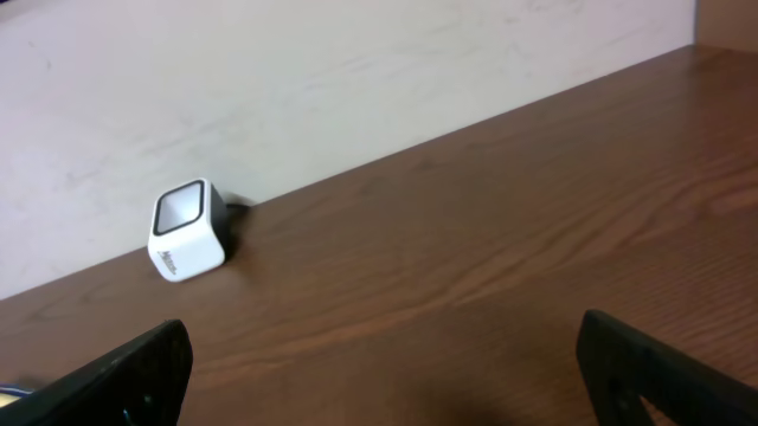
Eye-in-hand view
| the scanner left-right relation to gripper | left |
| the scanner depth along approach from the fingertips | 0.347 m |
